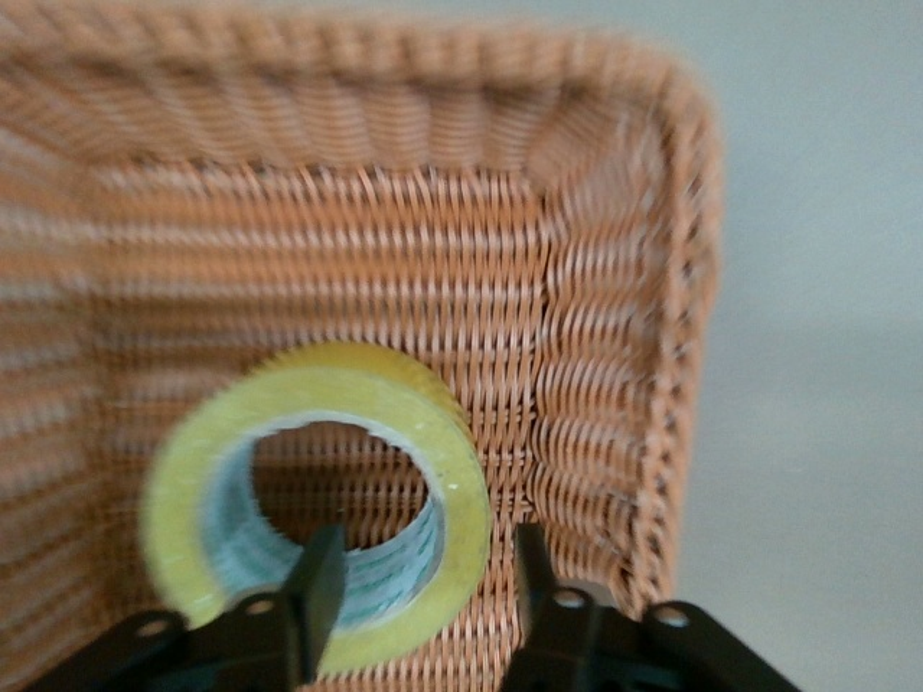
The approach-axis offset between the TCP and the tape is 0.021 meters.
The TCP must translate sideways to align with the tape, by 0.074 meters to the left.
